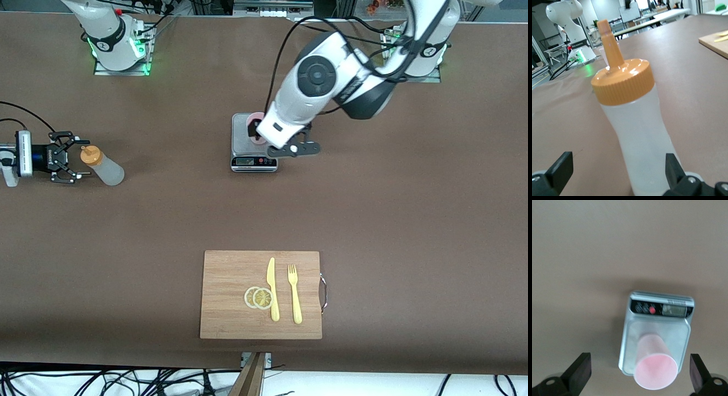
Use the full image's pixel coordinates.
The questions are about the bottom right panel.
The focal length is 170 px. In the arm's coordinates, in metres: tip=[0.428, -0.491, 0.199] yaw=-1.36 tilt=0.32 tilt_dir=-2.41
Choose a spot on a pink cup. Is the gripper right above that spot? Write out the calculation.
Pink cup: pixel (654, 365)
Spot straight below the gripper: (630, 289)
Error right in the picture: about 0.029 m
Error up in the picture: about -0.102 m
Picture right, in the arm's axes = (cos(yaw), sin(yaw)) = (cos(-1.36), sin(-1.36)) = (0.209, -0.978)
Picture up, in the arm's axes = (-sin(yaw), cos(yaw)) = (0.978, 0.209)
Move = error right * picture right + error up * picture up = 0.029 * (0.209, -0.978) + (-0.102) * (0.978, 0.209) = (-0.094, -0.050) m
New position = tip + move = (0.428, -0.491) + (-0.094, -0.050) = (0.334, -0.541) m
Length of the move = sqrt((-0.094)^2 + (-0.050)^2) = 0.106 m
Lined up (within 0.02 m)? 0.106 >= 0.02, so no
